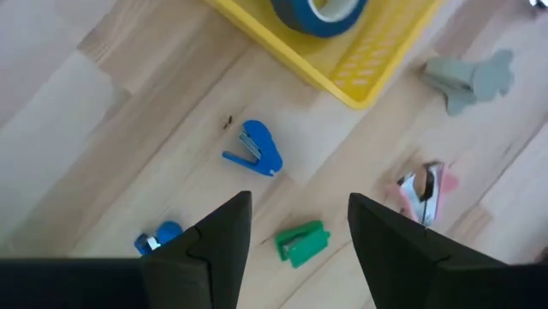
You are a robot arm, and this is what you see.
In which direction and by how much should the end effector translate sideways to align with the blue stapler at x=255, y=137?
left 2cm
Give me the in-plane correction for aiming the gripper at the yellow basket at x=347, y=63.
right 4cm; up 5cm
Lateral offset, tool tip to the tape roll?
right 2cm
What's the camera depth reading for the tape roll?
16cm
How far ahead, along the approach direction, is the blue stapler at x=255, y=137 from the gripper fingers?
8cm
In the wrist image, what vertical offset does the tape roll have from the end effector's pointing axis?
up 7cm
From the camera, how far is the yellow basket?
19cm
